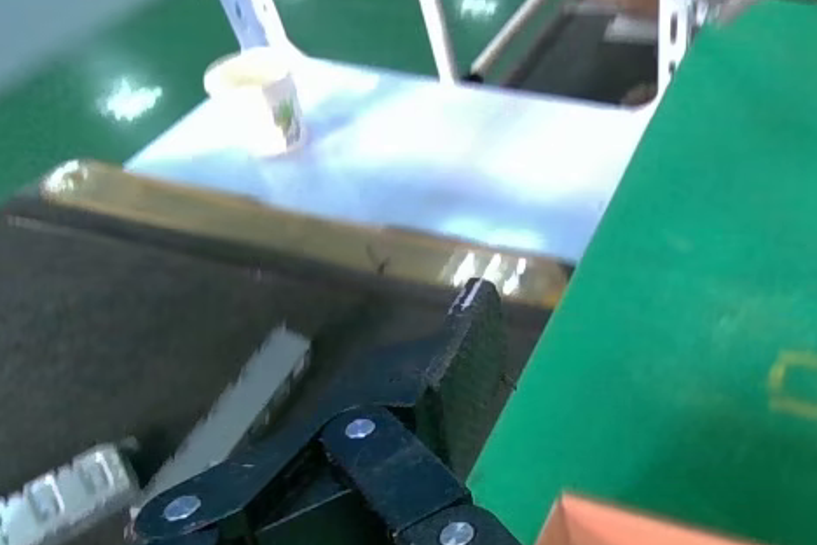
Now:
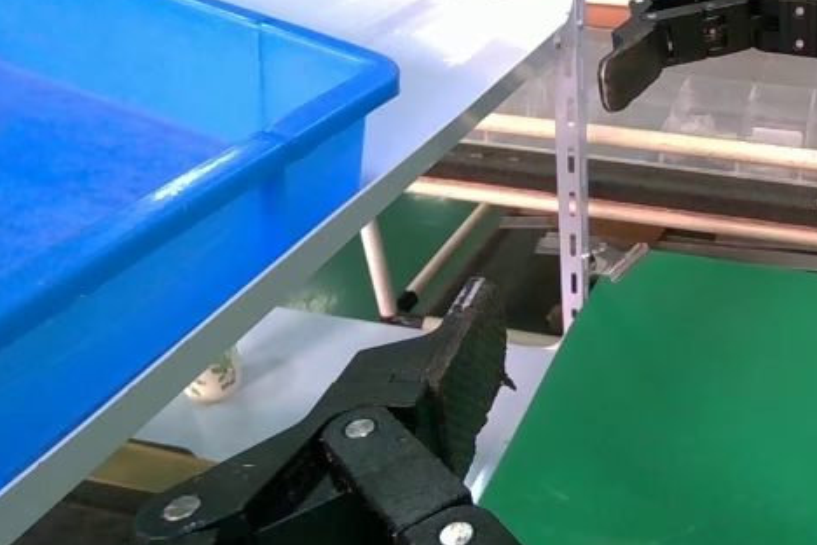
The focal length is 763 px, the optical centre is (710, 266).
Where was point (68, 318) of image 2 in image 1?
out of view
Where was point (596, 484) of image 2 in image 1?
[721, 234]
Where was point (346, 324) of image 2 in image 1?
[412, 84]
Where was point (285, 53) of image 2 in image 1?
out of view
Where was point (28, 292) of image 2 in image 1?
out of view
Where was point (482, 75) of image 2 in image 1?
out of view
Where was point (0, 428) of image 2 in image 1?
out of view
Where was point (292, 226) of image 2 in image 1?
out of view
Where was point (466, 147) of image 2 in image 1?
out of view
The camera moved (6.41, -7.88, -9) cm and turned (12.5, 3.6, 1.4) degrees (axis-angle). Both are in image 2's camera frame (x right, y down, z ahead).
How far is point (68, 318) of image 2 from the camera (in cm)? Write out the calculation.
In image 1: out of view, so can't triangulate
Depth ≈ 22.5 cm
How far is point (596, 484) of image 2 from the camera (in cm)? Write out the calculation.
In image 1: (721, 234)
Lens distortion: small
With the camera's turn undone = (721, 234) rotated by (-12.5, -3.6, -1.4) degrees = (674, 402)
Disparity in y = 402 - 484 = -82 px
Pixels from centre = 402 - 266 = 136 px
Depth = (focal length × move down - pixels from centre × move ahead) / disparity = (763 × (-7.88) - 136 × (-9)) / (-82) = (-6012.44 - (-1224)) / (-82) = -4788.44 / (-82) = 58.4 cm
